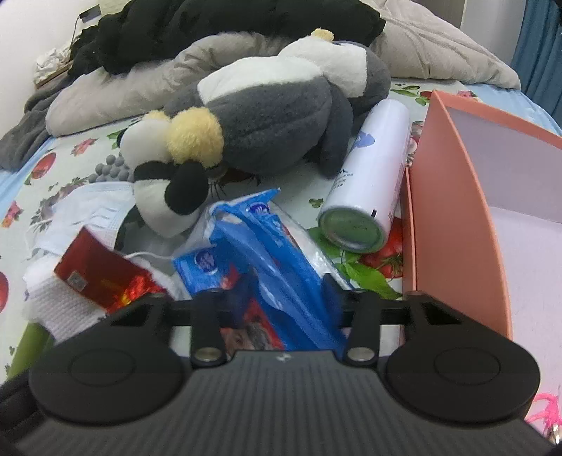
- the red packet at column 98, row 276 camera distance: 0.153 metres
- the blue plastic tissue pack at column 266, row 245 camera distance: 0.145 metres
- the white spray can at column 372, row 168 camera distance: 0.205 metres
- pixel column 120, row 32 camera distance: 0.332 metres
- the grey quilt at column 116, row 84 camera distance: 0.388 metres
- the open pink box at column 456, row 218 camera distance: 0.119 metres
